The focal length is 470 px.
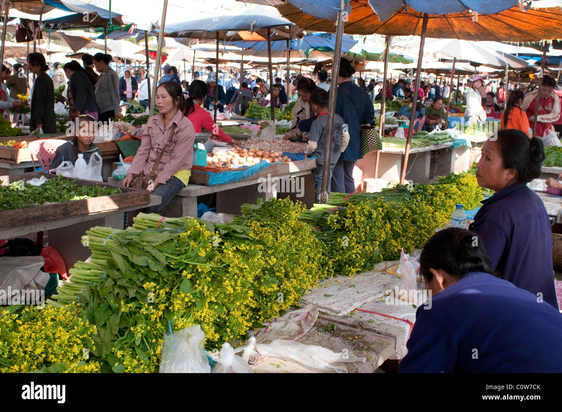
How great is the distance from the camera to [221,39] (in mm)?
10859

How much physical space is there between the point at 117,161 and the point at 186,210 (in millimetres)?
2052

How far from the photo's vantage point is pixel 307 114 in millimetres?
7238

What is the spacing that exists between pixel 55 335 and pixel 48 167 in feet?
13.2

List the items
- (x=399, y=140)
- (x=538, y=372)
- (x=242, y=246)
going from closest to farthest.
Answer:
(x=538, y=372), (x=242, y=246), (x=399, y=140)

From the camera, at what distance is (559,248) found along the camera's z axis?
16.7 ft

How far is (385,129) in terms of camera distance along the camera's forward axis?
428 inches

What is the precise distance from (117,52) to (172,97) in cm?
1127

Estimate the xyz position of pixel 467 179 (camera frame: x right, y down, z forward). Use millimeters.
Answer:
(2253, -318, 5656)

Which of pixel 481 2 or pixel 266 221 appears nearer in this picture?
pixel 266 221

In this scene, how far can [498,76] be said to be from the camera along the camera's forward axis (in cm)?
2688

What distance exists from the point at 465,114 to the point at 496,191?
35.3 ft

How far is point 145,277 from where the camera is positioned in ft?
6.97

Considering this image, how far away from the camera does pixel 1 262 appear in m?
3.58

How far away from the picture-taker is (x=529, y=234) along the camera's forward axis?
2350 mm

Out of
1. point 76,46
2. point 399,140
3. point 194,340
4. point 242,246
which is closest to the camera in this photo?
point 194,340

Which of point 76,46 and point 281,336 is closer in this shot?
point 281,336

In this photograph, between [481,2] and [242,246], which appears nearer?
[242,246]

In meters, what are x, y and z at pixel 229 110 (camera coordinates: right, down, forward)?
(-1.92, -3.60, 17.58)

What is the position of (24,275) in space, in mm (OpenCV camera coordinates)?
(-1909, 519, 3490)

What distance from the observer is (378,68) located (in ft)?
59.0

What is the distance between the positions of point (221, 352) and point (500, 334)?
114 cm

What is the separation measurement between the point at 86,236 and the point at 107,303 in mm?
460
